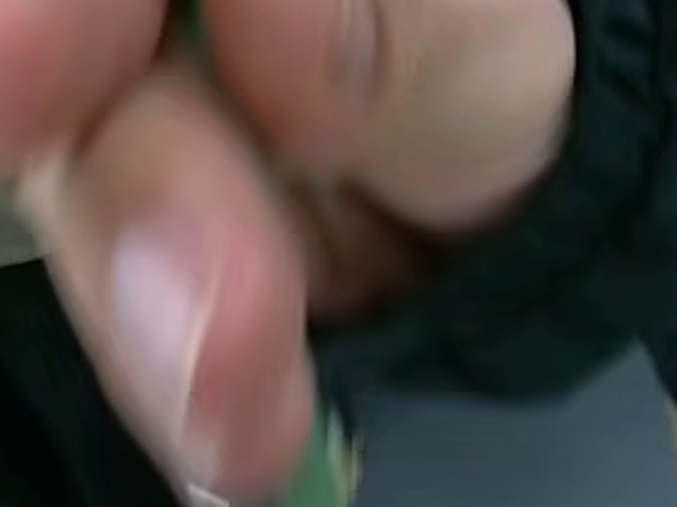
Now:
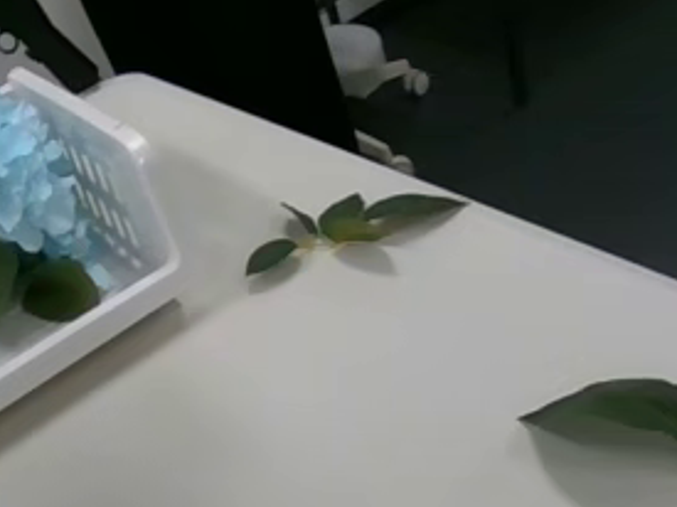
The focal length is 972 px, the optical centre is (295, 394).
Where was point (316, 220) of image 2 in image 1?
out of view
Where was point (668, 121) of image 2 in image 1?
[493, 480]
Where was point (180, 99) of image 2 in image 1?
out of view
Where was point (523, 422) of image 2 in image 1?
out of view
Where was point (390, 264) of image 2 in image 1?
out of view
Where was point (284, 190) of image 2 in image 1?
out of view
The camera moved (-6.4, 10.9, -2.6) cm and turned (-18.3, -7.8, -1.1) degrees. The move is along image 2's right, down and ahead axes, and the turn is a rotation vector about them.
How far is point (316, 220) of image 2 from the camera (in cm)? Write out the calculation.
Match in image 1: out of view, so can't triangulate
Depth by eye ≈ 73.0 cm
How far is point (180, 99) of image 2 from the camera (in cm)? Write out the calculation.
Match in image 1: out of view, so can't triangulate
Depth by eye ≈ 97.3 cm
